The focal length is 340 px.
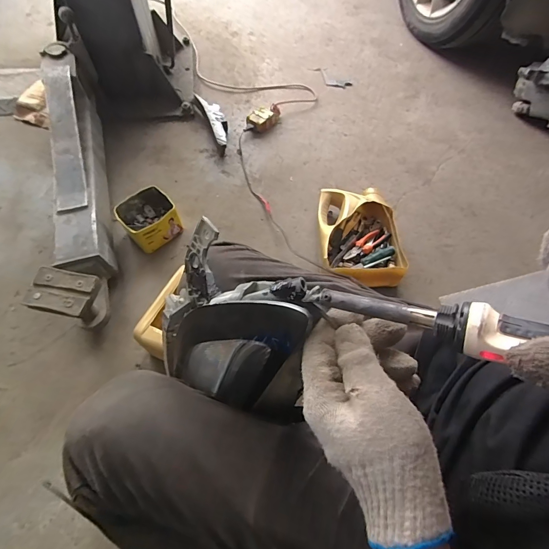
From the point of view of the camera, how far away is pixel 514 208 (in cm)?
103.2

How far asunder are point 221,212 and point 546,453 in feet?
2.975

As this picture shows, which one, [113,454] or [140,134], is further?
[140,134]

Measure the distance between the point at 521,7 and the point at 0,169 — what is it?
1.825 m

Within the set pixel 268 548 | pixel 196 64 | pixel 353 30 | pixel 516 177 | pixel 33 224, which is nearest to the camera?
pixel 268 548

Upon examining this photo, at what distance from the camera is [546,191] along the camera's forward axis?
1.062m

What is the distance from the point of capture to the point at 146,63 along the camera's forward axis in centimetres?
111.5

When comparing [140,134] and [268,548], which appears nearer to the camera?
[268,548]

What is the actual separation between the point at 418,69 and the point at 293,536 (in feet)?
5.504

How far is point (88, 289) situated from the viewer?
0.686m

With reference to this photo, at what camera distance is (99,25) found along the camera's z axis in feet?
3.371

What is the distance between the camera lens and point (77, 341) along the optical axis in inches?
31.79

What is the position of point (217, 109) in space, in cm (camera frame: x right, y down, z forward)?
(-19.1, -56.6, 115.7)

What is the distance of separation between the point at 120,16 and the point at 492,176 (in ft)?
4.182

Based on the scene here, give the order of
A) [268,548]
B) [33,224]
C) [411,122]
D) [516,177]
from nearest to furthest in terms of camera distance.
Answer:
[268,548], [33,224], [516,177], [411,122]

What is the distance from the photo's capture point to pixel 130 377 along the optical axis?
358 mm

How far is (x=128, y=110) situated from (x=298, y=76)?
0.669 metres

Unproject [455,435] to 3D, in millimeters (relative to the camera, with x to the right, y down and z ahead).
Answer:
(171, 150, 315)

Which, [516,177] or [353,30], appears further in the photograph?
[353,30]

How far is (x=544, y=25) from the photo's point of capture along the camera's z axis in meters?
1.171

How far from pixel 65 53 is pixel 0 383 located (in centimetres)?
94.4

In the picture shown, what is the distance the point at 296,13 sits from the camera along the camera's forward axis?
1.655 metres

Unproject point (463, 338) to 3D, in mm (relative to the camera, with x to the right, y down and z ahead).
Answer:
(103, 34, 180)
